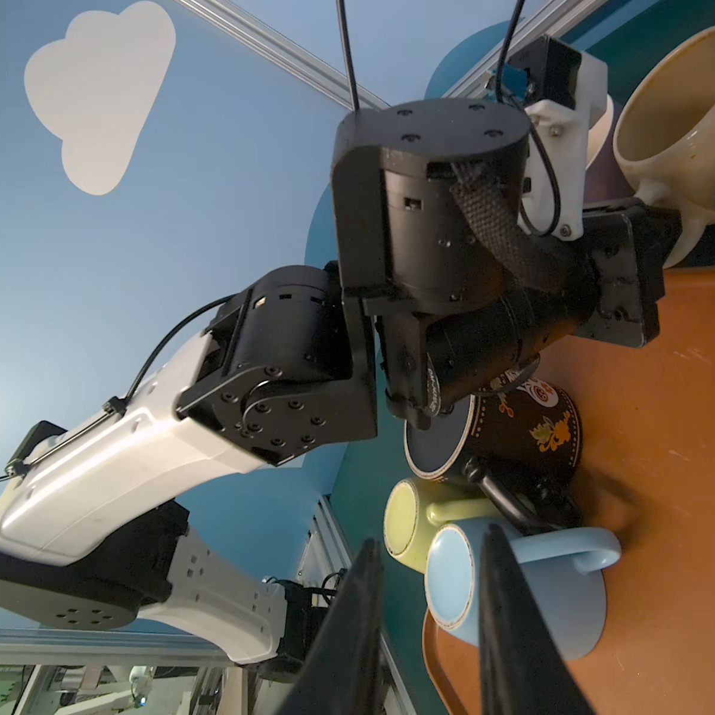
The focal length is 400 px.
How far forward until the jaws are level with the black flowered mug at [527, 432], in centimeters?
18.2
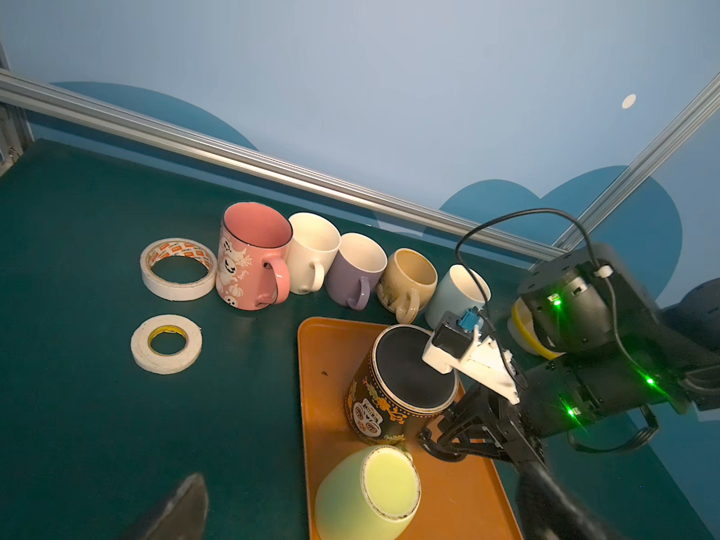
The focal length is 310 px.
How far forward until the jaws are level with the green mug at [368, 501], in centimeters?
8.9
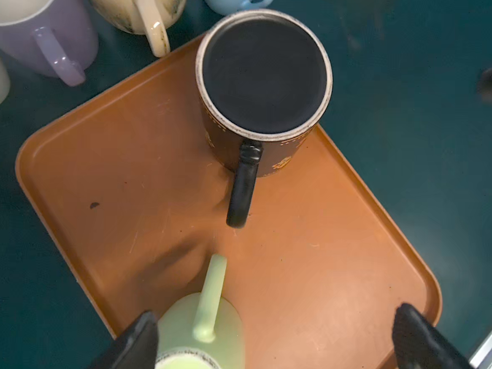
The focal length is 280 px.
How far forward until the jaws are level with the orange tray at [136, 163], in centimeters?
18.8
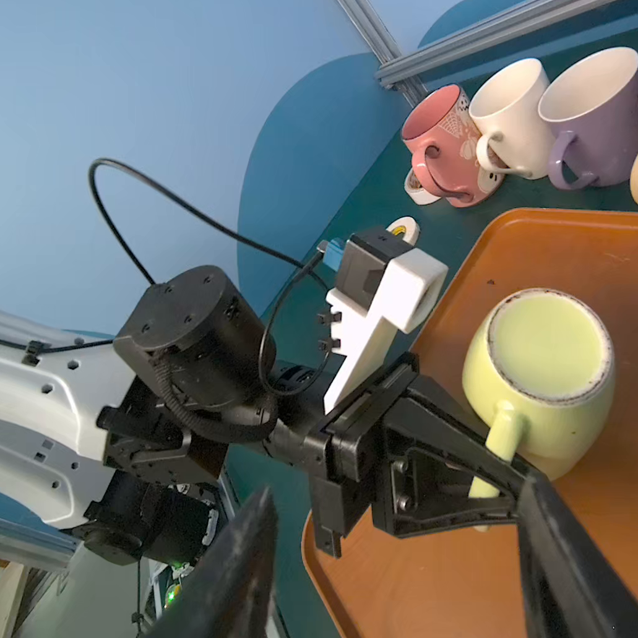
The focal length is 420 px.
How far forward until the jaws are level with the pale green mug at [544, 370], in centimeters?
9.8
